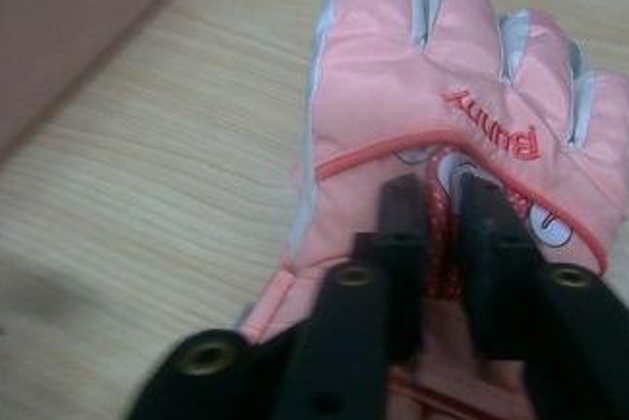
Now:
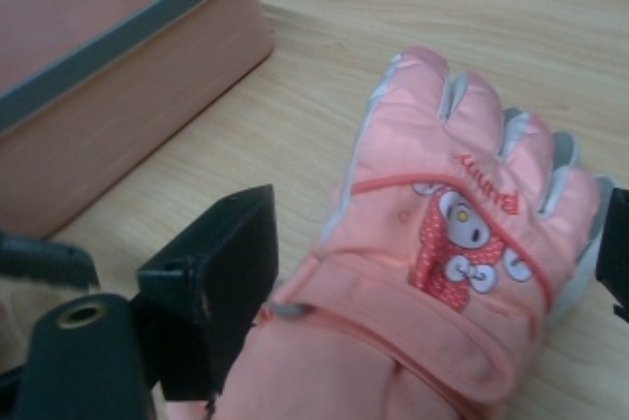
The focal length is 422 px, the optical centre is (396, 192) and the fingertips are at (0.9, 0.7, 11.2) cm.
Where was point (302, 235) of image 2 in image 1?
[259, 204]
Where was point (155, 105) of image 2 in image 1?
[30, 58]
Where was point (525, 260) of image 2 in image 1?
[559, 216]
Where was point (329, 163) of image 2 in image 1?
[281, 112]
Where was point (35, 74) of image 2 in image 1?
out of view
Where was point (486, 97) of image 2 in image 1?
out of view
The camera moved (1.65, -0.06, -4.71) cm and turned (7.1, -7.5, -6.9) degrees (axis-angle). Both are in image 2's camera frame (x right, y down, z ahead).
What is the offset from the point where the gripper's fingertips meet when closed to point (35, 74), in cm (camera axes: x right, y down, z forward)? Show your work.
Same point in image 1: out of view, so can't triangulate
Depth by eye ≈ 22.8 cm
Right of the camera ≈ -19.7 cm
Down from the camera ≈ -6.5 cm
From the fingertips = (right, down, depth) - fingertips = (-19.7, -6.5, 22.8) - (0.9, 0.7, 11.2) = (-20.6, -7.2, 11.6) cm
Between the fingers? no
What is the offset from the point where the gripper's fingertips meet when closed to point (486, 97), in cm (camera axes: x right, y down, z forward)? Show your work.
Same point in image 1: out of view, so can't triangulate
Depth by eye ≈ 18.7 cm
Right of the camera = (x - centre x) * depth / focal length = (486 - 396) * 18.7 / 422 = 4.0 cm
Down from the camera = (y - centre y) * depth / focal length = (97 - 192) * 18.7 / 422 = -4.2 cm
From the fingertips = (right, down, depth) - fingertips = (4.0, -4.2, 18.7) - (0.9, 0.7, 11.2) = (3.1, -4.9, 7.5) cm
Between the fingers? no
